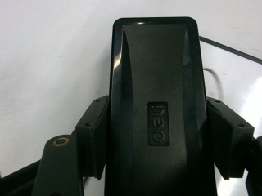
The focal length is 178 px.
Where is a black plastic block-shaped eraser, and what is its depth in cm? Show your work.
Pixel: (156, 110)
Edges: (110, 105), (205, 105)
Apparent size = 205 - 110 = 95 px
True size ≈ 4.2 cm
Distance = focal length × true size / apparent size = 178 × 4.2 / 95 = 7.9 cm
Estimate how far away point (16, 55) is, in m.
0.14
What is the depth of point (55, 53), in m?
0.14
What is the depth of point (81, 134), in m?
0.07
